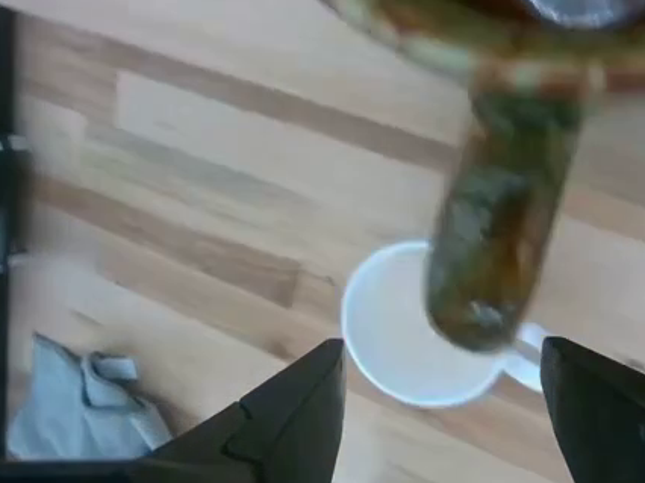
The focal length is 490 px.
**In the wrist-mounted camera's picture, how far above or below the tool's aim does the olive-tan mug at 518,40 appear? No need to be exact.**
Up 0.06 m

**From this vantage point, how far off is the olive-tan mug at 518,40? No need to be exact.**
Around 0.05 m

